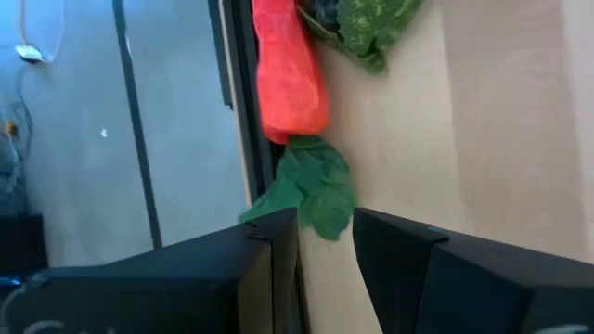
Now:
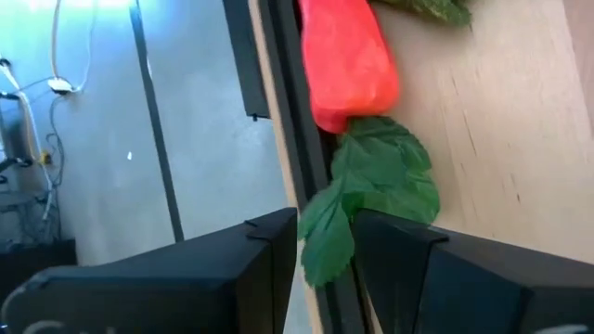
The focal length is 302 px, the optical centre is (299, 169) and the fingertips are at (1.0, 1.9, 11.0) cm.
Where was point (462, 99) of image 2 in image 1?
[377, 125]
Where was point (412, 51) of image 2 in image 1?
[345, 83]
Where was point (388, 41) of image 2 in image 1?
[325, 75]
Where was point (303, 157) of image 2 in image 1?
[256, 156]
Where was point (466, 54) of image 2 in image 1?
[383, 90]
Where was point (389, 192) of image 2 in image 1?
[318, 193]
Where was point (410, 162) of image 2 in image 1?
[333, 172]
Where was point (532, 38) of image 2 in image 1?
[424, 87]
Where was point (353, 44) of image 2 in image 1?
[293, 82]
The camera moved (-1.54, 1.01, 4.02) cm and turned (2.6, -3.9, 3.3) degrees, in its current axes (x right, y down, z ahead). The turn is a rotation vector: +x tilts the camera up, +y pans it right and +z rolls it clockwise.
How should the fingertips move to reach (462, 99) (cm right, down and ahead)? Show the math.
Same point in image 1: (377, 125)
Lens distortion: small
With the camera's turn undone = (377, 125) rotated by (-2.6, 3.9, -3.3) degrees = (396, 133)
Disparity in x = 396 − 462 = -66 px
Pixels from centre = 396 − 299 = 97 px
Depth = (focal length × move right − pixels from centre × move ahead) ÷ disparity = (302 × (-1.54) − 97 × 4.02) ÷ (-66) = (-465.08 − 389.94) ÷ (-66) = -855.02 ÷ (-66) = 13.0 cm
Right of the camera = (x − centre x) × depth ÷ focal length = (462 − 299) × 13.0 ÷ 302 = 7.0 cm
Down from the camera = (y − centre y) × depth ÷ focal length = (99 − 169) × 13.0 ÷ 302 = -3.0 cm
From the fingertips = (right, down, depth) − fingertips = (7.0, -3.0, 13.0) − (1.0, 1.9, 11.0) = (6.0, -4.9, 2.0) cm
Between the fingers? no
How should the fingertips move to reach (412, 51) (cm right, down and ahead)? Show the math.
Same point in image 1: (345, 83)
Lens distortion: small
With the camera's turn undone = (345, 83) rotated by (-2.6, 3.9, -3.3) degrees = (361, 94)
Disparity in x = 361 − 412 = -51 px
Pixels from centre = 361 − 299 = 62 px
Depth = (focal length × move right − pixels from centre × move ahead) ÷ disparity = (302 × (-1.54) − 62 × 4.02) ÷ (-51) = (-465.08 − 249.24) ÷ (-51) = -714.32 ÷ (-51) = 14.0 cm
Right of the camera = (x − centre x) × depth ÷ focal length = (412 − 299) × 14.0 ÷ 302 = 5.2 cm
Down from the camera = (y − centre y) × depth ÷ focal length = (51 − 169) × 14.0 ÷ 302 = -5.5 cm
From the fingertips = (right, down, depth) − fingertips = (5.2, -5.5, 14.0) − (1.0, 1.9, 11.0) = (4.2, -7.4, 3.0) cm
Between the fingers? no
